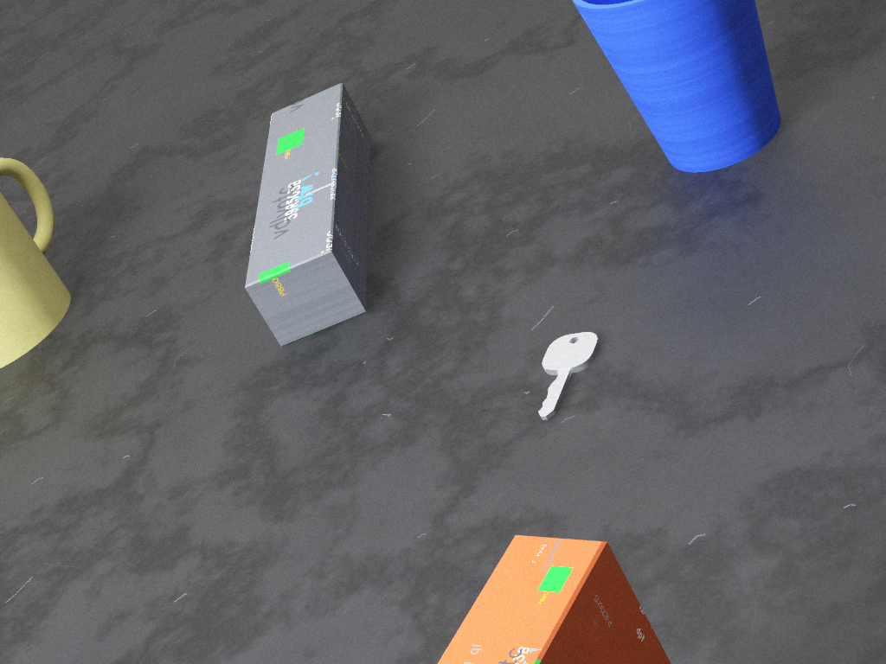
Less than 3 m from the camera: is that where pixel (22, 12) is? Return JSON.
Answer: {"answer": true}
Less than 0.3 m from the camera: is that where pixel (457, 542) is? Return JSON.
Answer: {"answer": false}
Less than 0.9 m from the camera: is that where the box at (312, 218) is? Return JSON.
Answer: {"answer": true}
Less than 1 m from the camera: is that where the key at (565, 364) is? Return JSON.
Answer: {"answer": true}
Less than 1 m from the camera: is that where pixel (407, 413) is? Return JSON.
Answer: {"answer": true}
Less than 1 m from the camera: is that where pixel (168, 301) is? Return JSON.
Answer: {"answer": true}
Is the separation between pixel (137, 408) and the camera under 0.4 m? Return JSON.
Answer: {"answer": false}
